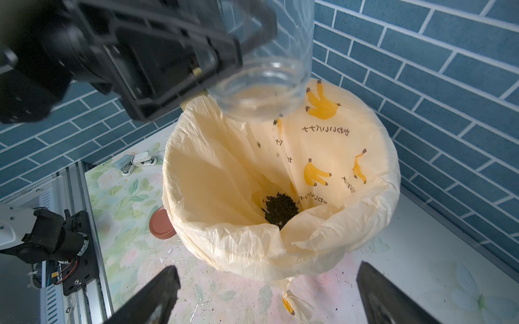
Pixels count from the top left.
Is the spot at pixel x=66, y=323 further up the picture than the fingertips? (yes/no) No
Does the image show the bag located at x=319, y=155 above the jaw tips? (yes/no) Yes
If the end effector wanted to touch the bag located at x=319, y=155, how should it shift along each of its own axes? Right: 104 millimeters; down: 44 millimeters; forward: 248 millimeters
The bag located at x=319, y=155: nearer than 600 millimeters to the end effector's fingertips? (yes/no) Yes
